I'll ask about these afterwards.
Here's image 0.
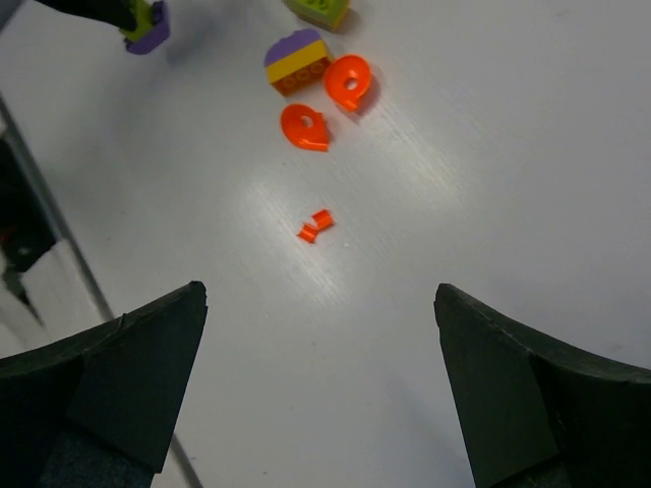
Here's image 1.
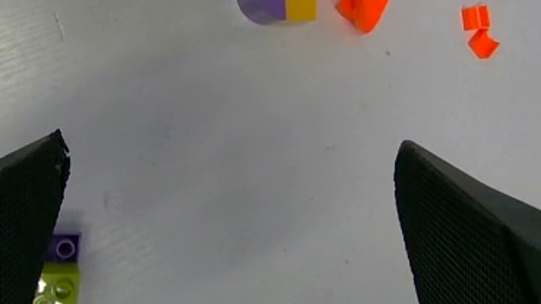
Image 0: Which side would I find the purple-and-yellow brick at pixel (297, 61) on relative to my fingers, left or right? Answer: Left
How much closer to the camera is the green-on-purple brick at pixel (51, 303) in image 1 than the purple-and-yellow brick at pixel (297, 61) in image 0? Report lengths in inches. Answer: 4.0 inches
